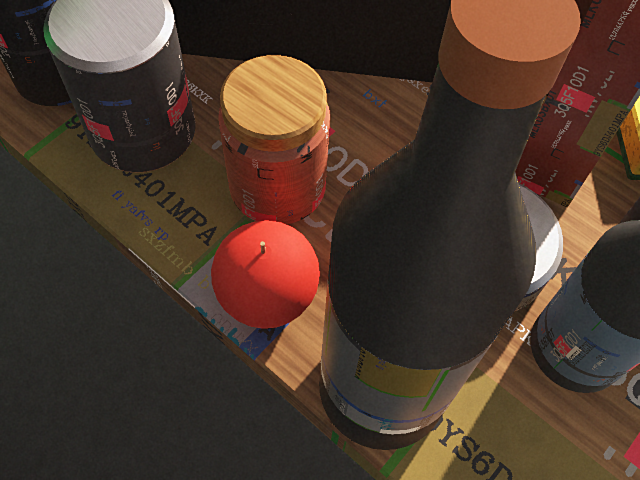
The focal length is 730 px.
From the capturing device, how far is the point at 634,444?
424mm

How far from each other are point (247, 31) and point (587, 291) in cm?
29.8

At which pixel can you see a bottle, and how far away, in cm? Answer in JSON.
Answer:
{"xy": [440, 228], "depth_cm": 22.5}

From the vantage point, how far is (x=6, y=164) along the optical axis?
1444mm

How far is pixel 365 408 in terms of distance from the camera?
354mm

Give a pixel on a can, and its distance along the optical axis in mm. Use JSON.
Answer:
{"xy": [124, 79], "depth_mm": 413}

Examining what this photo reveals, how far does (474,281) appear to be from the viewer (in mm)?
239

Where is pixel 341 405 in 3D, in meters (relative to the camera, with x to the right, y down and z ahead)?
(0.011, 0.085, 0.378)

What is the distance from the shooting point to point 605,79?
1.290ft

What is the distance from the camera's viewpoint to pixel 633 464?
41.9cm

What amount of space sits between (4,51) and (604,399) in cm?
43.3

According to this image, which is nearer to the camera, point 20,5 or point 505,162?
point 505,162

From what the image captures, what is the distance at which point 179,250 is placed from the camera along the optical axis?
18.67 inches

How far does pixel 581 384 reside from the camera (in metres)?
0.425

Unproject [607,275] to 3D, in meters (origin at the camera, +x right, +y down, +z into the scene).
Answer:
(0.136, 0.017, 0.347)

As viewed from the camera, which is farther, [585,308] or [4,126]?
[4,126]

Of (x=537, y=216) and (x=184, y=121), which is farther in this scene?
(x=184, y=121)

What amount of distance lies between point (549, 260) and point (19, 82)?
1.209 ft

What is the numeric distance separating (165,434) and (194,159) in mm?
815
